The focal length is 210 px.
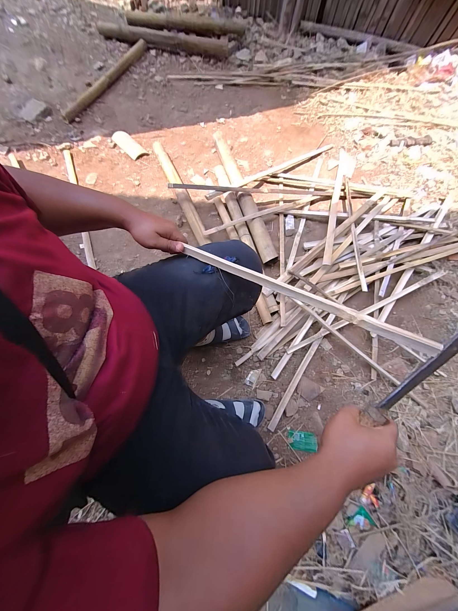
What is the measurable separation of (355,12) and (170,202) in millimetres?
2205

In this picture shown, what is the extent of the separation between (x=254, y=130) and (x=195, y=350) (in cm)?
131.2

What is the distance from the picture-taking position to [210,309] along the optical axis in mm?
421

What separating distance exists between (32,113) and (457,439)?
2.518 meters

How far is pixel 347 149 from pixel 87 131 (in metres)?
1.466

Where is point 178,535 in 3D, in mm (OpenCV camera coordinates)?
(-53, 243, 221)

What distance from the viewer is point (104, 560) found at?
18.1cm

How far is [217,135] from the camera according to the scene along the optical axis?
1.102 metres

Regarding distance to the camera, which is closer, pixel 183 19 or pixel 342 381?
pixel 342 381

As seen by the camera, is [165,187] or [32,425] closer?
[32,425]

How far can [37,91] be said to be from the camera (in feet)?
4.281

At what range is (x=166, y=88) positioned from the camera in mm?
1326

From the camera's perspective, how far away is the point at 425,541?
639mm

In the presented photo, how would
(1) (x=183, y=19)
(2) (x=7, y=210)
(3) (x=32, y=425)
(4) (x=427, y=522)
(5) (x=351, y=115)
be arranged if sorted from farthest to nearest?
(1) (x=183, y=19)
(5) (x=351, y=115)
(4) (x=427, y=522)
(2) (x=7, y=210)
(3) (x=32, y=425)

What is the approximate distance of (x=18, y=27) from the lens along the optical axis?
1.549 m

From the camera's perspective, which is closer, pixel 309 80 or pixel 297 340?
pixel 297 340

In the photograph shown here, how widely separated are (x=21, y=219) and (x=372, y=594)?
112.9cm

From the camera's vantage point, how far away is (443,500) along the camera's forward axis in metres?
0.685

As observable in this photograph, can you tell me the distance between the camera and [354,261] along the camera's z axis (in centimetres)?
88.0

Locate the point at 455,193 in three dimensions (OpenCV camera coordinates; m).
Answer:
(1.214, -0.593, 1.126)

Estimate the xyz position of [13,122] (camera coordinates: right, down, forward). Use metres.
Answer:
(-1.220, -1.033, 1.202)

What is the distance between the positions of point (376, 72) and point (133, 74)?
5.506 feet

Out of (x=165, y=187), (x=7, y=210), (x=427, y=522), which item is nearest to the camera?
(x=7, y=210)
